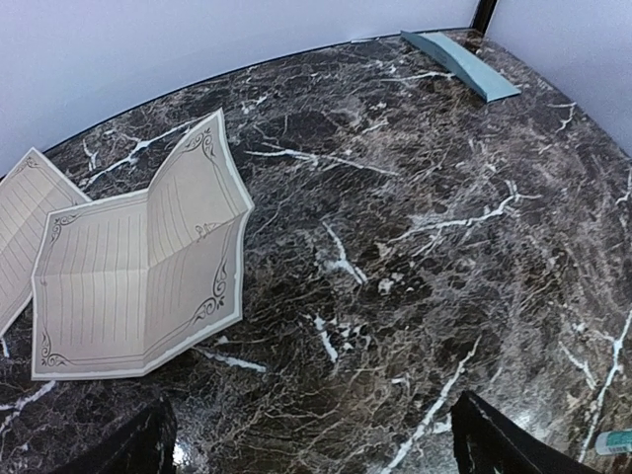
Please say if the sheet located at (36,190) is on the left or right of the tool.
Left

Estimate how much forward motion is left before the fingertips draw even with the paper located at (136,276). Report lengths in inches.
About 7.1 inches

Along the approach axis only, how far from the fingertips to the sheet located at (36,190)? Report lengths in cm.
About 24.5 centimeters

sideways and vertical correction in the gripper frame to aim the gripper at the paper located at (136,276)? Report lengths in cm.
15.9 centimeters to the left / 5.8 centimeters down

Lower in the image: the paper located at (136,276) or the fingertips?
The fingertips

